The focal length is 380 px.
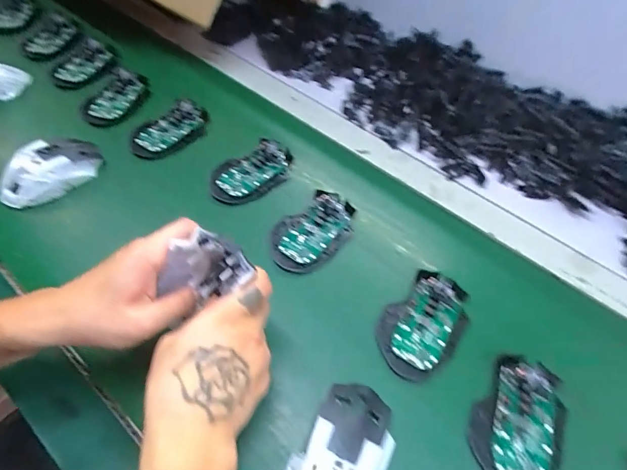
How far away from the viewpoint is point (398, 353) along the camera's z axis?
1.182 feet

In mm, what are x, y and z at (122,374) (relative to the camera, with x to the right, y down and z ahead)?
(-198, 145, 395)

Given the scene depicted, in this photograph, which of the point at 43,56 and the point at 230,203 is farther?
the point at 43,56

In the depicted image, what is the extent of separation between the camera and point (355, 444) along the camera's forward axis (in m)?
0.29

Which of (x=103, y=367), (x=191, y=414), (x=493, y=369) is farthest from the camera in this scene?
(x=103, y=367)

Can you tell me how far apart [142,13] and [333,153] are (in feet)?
1.56

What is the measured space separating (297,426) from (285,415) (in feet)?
0.04

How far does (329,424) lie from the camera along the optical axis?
0.30 meters

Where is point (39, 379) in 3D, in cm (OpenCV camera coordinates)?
(-23.7, 12.5, 32.9)

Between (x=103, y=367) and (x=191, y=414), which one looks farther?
(x=103, y=367)

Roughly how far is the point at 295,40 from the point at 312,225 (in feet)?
1.30

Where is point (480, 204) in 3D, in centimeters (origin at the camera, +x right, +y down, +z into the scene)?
(21.5, -3.9, 48.8)

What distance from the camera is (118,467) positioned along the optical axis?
0.30 metres

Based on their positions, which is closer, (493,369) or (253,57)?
(493,369)

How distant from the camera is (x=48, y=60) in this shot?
1.946ft

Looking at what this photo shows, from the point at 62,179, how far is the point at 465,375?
0.48 metres

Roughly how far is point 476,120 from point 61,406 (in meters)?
0.58

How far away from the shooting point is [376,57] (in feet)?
2.17

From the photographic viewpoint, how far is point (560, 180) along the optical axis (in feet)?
1.63

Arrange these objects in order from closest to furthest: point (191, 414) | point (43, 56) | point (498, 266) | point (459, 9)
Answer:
point (191, 414) → point (498, 266) → point (459, 9) → point (43, 56)

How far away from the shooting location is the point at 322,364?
1.182ft

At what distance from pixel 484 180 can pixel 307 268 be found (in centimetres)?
28.2

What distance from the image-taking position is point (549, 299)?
0.42 m
